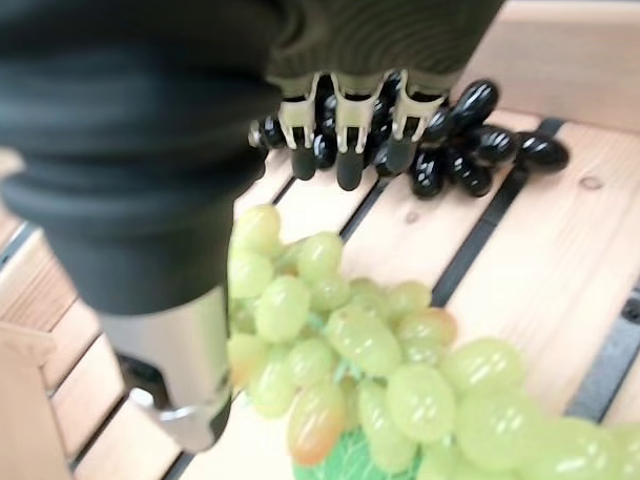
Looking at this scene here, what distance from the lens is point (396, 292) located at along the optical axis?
15.8 centimetres

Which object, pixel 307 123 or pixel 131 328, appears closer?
pixel 131 328

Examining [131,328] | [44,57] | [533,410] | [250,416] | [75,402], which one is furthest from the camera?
[75,402]

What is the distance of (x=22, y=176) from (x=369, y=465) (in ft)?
0.478

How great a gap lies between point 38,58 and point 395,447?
141mm

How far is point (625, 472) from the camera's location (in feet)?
0.350

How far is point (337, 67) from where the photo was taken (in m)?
0.078

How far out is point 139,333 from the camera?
0.203 ft

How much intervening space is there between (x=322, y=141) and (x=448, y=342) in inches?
5.84

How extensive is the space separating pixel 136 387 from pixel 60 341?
0.246m

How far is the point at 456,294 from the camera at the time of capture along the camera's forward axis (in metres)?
0.173

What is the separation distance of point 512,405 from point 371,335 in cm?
5.2

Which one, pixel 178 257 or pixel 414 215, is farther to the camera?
pixel 414 215

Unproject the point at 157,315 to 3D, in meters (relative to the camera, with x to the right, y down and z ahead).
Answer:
(-0.031, 0.014, 0.061)

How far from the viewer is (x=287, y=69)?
0.076 meters

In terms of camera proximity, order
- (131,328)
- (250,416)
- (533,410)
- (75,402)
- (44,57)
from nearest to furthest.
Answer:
1. (44,57)
2. (131,328)
3. (533,410)
4. (250,416)
5. (75,402)

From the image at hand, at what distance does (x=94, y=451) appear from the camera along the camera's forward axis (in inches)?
7.73

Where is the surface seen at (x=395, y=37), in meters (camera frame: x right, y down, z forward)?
(0.015, -0.041, 0.070)

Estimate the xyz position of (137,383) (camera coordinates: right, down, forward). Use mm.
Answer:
(-39, 31, 68)

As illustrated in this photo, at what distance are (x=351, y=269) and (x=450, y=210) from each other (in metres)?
0.066

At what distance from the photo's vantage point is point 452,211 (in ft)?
0.642

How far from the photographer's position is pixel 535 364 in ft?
0.487

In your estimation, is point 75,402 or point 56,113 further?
point 75,402
